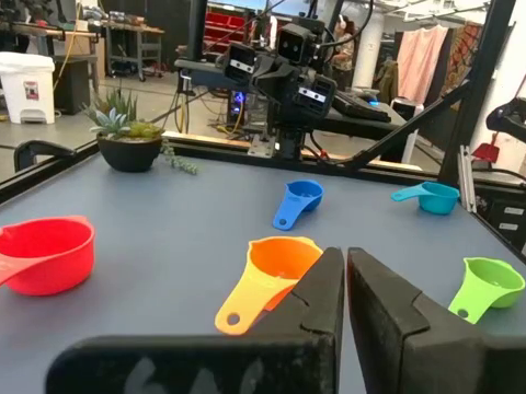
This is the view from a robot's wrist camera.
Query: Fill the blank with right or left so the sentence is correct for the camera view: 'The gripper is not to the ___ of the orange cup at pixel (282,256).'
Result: left
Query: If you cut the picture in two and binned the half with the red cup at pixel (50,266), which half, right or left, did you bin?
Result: left
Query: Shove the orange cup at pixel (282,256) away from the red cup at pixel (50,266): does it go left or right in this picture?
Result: right
